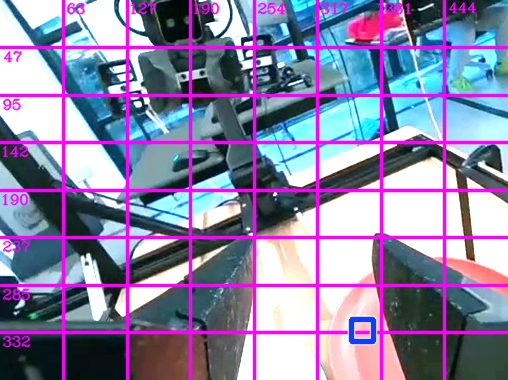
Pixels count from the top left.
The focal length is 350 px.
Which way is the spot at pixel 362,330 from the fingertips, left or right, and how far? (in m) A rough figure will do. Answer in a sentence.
Measured left/right from the fingertips, the spot at pixel 362,330 sits 0.07m to the right.
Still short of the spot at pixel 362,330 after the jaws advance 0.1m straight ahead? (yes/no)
yes
